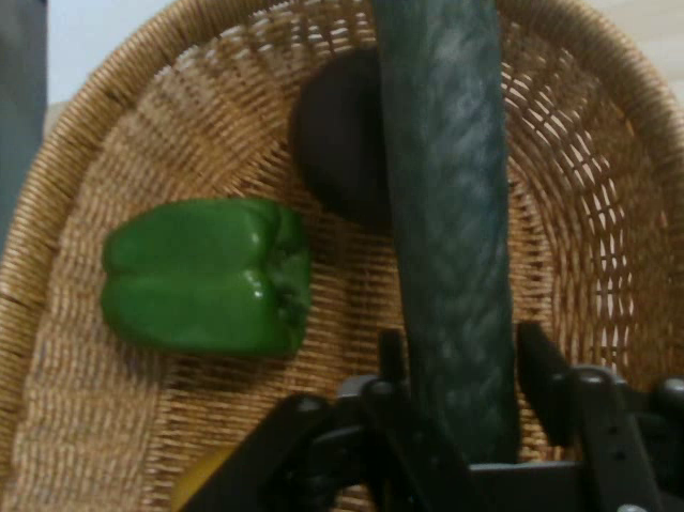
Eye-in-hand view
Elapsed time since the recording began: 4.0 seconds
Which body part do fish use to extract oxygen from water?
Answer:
Most fish use their gills to extract oxygen from water.
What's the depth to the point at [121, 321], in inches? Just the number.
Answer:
10.4
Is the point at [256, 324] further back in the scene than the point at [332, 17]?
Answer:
No
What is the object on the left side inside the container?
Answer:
A green bell pepper
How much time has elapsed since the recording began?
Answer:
4.0 seconds
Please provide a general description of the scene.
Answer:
A woven basket holds a green bell pepper, a long dark green cucumber, a dark rounded object and a partly visible yellow object. Black gripper fingers extend from the bottom of the view around the lower end of the cucumber.
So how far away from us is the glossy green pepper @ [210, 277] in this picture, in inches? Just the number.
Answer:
10.0
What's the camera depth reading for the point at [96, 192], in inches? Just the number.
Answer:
11.5
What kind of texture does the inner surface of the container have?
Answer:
A woven, wicker-like texture
